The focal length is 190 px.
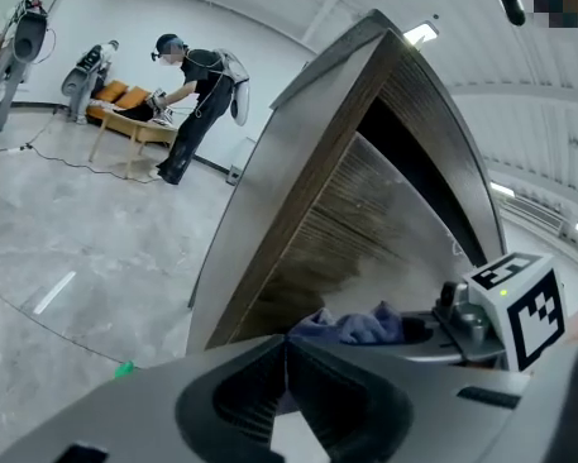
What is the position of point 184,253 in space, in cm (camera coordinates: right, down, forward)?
(-54.8, 11.1, 91.6)

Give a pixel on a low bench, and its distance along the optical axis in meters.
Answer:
(133,124), 1.103 meters

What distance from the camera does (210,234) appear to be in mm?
1236

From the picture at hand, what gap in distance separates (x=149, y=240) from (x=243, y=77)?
1.529 metres

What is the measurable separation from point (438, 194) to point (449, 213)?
0.040 m

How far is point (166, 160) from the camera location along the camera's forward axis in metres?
1.572

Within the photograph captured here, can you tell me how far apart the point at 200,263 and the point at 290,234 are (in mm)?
917

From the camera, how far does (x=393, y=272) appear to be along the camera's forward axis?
201 millimetres

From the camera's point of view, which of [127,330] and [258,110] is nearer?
[127,330]

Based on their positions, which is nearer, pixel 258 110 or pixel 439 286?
pixel 439 286

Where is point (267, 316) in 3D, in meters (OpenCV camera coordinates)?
(-0.021, 0.084, 0.176)

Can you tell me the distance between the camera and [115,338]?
0.395m

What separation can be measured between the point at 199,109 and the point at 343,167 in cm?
183.2

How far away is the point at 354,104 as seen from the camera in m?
0.112

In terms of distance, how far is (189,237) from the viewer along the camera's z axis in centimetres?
107.1

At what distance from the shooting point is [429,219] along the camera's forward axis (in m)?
0.179

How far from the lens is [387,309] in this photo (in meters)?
0.164

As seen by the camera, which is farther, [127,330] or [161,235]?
[161,235]
